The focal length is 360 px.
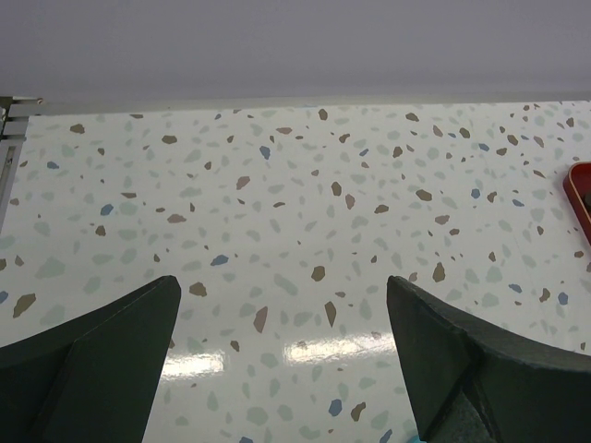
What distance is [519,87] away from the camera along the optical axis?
21.92 inches

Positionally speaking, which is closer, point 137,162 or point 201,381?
point 201,381

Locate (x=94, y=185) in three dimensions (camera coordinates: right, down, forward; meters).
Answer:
(-0.243, -0.047, 0.420)

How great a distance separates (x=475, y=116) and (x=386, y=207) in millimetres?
217

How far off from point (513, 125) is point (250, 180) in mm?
393

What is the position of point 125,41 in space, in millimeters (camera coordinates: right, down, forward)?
(-215, -223, 434)

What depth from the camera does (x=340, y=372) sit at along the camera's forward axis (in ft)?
1.174

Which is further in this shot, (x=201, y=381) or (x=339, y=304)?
(x=339, y=304)

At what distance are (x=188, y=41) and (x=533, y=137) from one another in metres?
0.491

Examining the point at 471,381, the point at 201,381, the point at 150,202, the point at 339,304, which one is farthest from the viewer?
the point at 150,202

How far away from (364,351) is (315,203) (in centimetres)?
17.6

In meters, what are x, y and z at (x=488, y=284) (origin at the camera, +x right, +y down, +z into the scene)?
(0.215, 0.069, 0.413)

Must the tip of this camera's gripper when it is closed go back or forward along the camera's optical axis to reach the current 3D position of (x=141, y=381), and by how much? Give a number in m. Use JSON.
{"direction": "back", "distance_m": 0.037}

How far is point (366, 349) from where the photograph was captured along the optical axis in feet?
1.213

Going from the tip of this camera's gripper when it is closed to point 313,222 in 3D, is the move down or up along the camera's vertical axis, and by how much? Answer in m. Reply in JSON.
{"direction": "up", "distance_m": 0.026}

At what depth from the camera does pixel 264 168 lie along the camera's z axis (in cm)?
45.1

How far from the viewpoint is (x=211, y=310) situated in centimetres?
37.2

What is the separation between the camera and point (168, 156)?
1.462 ft

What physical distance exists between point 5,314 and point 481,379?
43.6 centimetres

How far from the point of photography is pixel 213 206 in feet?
1.386

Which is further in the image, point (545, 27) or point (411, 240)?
point (545, 27)

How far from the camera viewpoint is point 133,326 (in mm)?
106

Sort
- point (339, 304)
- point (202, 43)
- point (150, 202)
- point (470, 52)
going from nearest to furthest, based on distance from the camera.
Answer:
point (339, 304), point (150, 202), point (202, 43), point (470, 52)

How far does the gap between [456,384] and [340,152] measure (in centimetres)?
40.9

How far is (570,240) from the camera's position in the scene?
0.448m

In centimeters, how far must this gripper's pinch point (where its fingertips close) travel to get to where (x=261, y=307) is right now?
24.0

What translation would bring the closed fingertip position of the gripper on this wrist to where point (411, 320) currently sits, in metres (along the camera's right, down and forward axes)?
(0.044, 0.007, -0.032)
